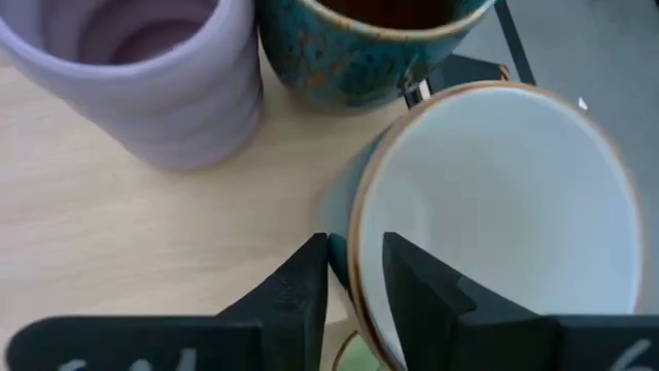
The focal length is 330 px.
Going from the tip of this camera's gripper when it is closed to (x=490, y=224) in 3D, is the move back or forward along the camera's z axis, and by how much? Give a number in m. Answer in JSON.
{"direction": "forward", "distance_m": 0.030}

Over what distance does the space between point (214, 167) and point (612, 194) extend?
19.7 cm

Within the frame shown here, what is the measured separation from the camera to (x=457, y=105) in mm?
113

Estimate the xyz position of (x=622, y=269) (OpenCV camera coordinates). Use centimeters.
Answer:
(10.4, 2.9, 11.6)

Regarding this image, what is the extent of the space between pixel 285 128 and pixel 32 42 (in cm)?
13.2

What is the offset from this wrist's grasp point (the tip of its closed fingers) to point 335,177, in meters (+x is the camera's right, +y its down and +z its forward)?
(-0.005, -0.025, 0.113)

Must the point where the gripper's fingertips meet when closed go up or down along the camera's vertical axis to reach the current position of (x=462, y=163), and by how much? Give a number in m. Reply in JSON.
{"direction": "up", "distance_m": 0.028}

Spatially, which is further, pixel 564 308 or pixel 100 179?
pixel 100 179

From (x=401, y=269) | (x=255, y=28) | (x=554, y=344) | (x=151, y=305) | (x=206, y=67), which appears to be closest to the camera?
(x=554, y=344)

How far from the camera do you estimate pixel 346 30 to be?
0.359 feet

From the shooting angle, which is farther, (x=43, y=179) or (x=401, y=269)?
(x=43, y=179)

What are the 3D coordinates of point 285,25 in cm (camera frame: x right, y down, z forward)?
(-1.5, -6.0, 12.3)

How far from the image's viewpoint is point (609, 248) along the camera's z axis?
0.119 metres

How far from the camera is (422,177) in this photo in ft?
0.439

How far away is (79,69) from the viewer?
0.102m

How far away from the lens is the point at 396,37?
11.2cm

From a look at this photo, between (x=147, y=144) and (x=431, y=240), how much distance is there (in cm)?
13.7

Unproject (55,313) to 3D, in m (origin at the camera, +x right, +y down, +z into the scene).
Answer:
(-0.149, 0.070, 0.181)

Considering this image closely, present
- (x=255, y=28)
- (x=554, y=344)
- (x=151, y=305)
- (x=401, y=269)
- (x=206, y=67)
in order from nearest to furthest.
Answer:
1. (x=554, y=344)
2. (x=401, y=269)
3. (x=206, y=67)
4. (x=255, y=28)
5. (x=151, y=305)

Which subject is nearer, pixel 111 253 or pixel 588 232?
pixel 588 232

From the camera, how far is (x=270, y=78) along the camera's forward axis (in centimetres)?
22.8

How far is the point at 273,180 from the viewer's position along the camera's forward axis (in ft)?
0.706

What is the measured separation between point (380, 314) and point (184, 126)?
4.26 inches

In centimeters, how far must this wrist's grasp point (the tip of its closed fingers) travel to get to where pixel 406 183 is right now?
3.7

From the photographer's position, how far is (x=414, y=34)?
113 mm

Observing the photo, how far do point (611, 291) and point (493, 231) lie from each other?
4.2 cm
